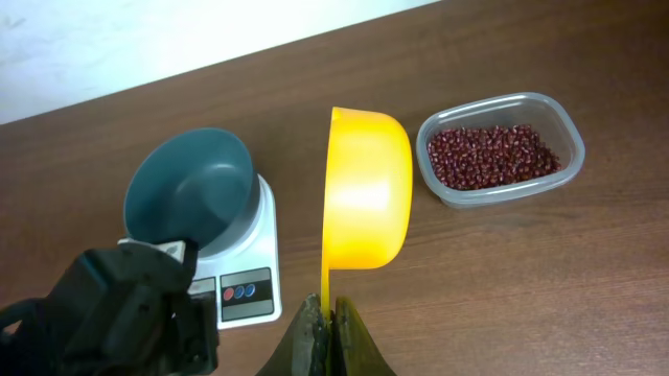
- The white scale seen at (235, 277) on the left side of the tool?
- Yes.
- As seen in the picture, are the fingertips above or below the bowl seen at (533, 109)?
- Below.
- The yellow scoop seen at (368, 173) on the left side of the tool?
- No.
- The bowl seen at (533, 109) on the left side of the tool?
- No.
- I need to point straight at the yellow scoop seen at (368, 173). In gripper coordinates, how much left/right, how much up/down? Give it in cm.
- Right: 1.1 cm / up: 3.3 cm.
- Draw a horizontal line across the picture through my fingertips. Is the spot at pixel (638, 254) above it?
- Yes.
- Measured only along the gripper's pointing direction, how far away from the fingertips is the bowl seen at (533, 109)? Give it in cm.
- 31.9 cm.
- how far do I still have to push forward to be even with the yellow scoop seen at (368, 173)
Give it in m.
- 0.022 m.
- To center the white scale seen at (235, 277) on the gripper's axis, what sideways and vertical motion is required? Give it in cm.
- Left: 12.2 cm / down: 20.7 cm.
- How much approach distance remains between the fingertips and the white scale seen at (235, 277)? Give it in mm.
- 266 mm.
